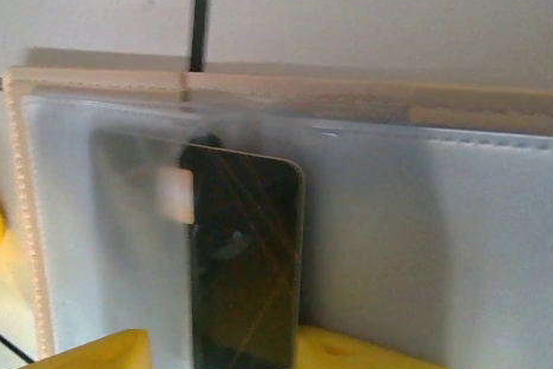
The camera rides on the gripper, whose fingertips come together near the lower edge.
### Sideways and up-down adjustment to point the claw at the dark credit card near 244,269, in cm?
0.5 centimetres to the right and 1.9 centimetres up in the gripper's own frame.

